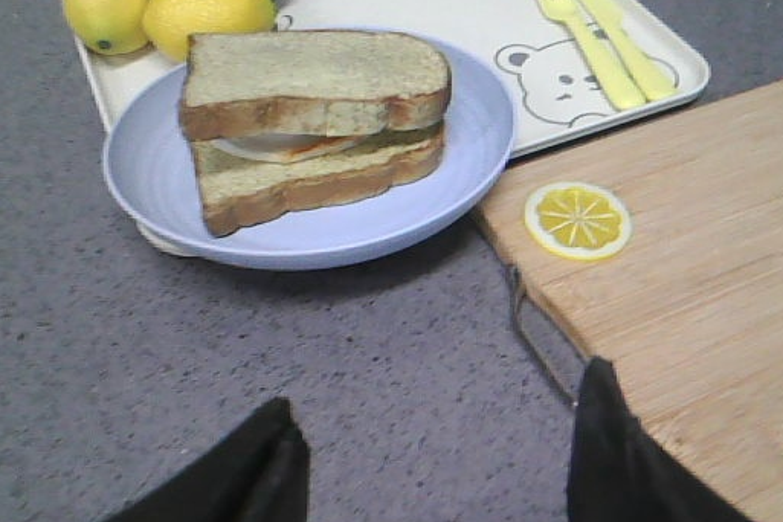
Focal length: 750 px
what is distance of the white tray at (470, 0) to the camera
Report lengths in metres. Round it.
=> It's about 0.57 m away.
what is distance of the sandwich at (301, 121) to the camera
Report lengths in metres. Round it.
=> It's about 0.37 m away.
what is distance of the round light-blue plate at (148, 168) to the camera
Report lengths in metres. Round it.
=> It's about 0.42 m away.
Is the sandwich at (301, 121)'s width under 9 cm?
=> no
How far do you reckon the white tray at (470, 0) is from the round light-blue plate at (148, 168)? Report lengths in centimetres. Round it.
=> roughly 28 cm
